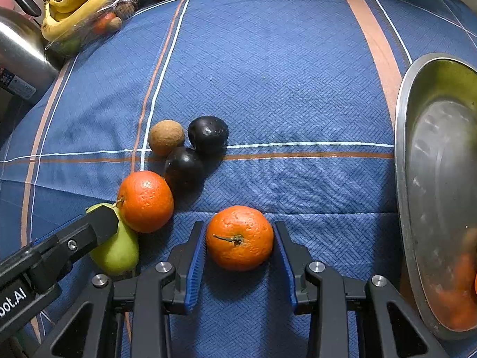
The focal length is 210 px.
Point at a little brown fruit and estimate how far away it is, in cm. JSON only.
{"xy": [166, 137], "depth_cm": 13.6}
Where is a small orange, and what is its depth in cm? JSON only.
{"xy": [240, 238], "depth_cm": 10.2}
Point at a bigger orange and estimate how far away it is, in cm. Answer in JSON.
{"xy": [145, 201], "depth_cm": 11.4}
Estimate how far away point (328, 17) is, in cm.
15.6
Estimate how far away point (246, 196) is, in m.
0.133
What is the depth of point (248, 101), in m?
0.149
